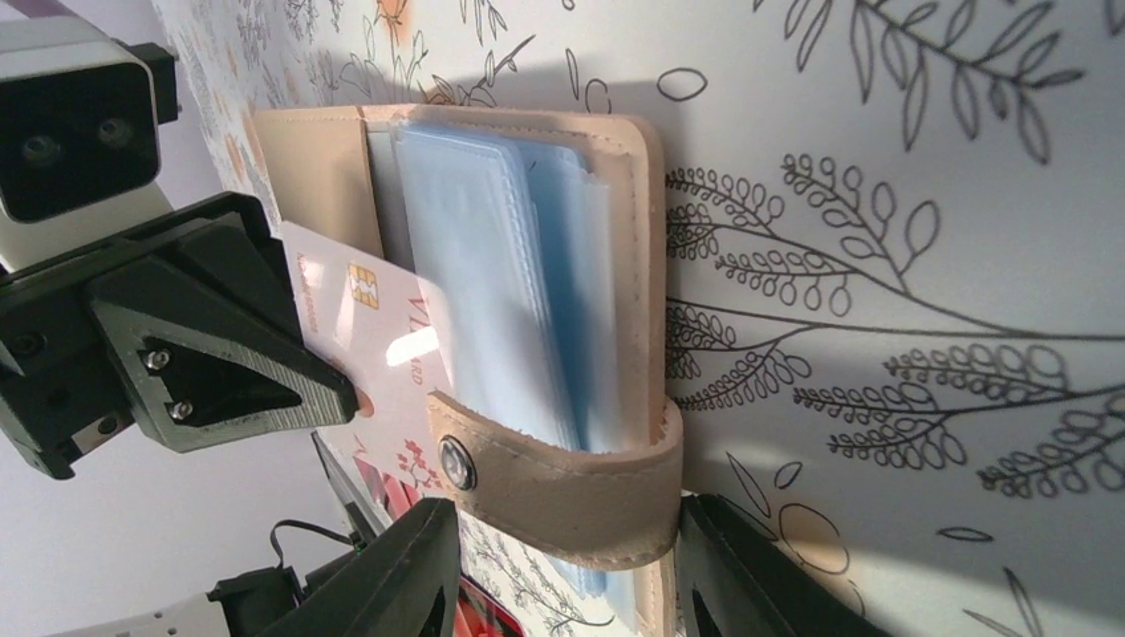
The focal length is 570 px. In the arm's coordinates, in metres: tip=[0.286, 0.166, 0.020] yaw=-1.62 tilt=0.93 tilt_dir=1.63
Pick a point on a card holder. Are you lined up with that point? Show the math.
Card holder: at (588, 504)
Where the gripper would land if lowered vertically: (576, 526)
Error right in the image: about 0.007 m
Error up in the image: about 0.014 m
Image right, in the arm's axes = (cos(yaw), sin(yaw)) = (cos(-1.62), sin(-1.62)) = (-0.049, -0.999)
Image up, in the arm's axes = (-sin(yaw), cos(yaw)) = (0.999, -0.049)
Move = error right * image right + error up * image up = 0.007 * (-0.049, -0.999) + 0.014 * (0.999, -0.049) = (0.014, -0.008) m
Goal = tip + move = (0.286, 0.166) + (0.014, -0.008) = (0.300, 0.158) m
Distance to move = sqrt(0.014^2 + (-0.008)^2) = 0.016 m
Lined up (within 0.02 m)? 0.016 < 0.02, so yes
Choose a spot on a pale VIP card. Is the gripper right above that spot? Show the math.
Pale VIP card: at (369, 308)
Where the gripper would land if lowered vertically: (576, 526)
Error right in the image: about -0.079 m
Error up in the image: about 0.010 m
Image right, in the arm's axes = (cos(yaw), sin(yaw)) = (cos(-1.62), sin(-1.62)) = (-0.049, -0.999)
Image up, in the arm's axes = (-sin(yaw), cos(yaw)) = (0.999, -0.049)
Move = error right * image right + error up * image up = -0.079 * (-0.049, -0.999) + 0.010 * (0.999, -0.049) = (0.014, 0.078) m
Goal = tip + move = (0.286, 0.166) + (0.014, 0.078) = (0.300, 0.244) m
Distance to move = sqrt(0.014^2 + 0.078^2) = 0.079 m
Lined up (within 0.02 m)? 0.079 >= 0.02, so no
